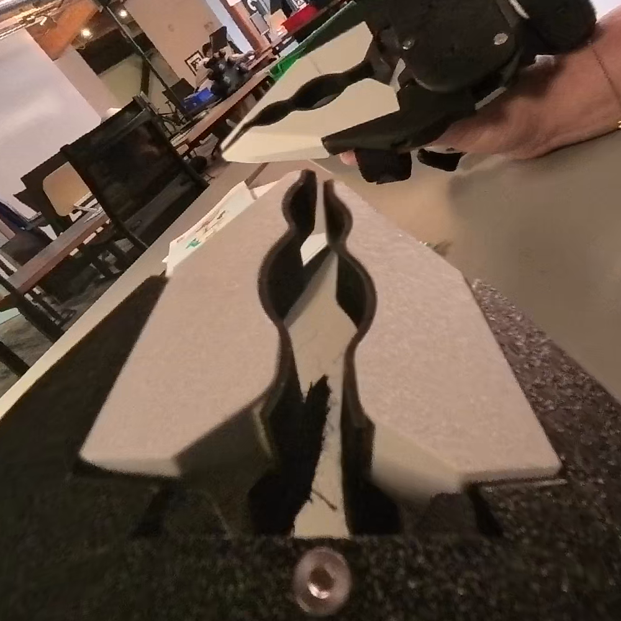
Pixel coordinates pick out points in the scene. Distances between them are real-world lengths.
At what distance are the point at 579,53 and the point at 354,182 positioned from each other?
0.222 meters

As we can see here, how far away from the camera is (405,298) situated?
0.302ft

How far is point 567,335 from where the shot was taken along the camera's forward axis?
18.3 centimetres

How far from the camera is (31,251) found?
4.774 m

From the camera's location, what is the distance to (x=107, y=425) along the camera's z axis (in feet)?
0.238

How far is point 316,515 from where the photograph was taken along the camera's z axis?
7.79 inches

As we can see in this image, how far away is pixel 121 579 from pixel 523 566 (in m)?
0.040

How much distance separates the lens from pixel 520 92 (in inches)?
9.70

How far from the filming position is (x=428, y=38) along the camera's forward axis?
0.734 feet

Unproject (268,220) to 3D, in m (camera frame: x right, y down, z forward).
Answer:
(-0.009, -0.021, 0.110)

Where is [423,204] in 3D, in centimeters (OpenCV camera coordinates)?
(7.5, -7.2, 32.1)

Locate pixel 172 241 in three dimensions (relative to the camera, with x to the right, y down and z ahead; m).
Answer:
(-0.179, -0.096, 0.649)

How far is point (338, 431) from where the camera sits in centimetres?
22.1

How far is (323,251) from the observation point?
14.15 inches
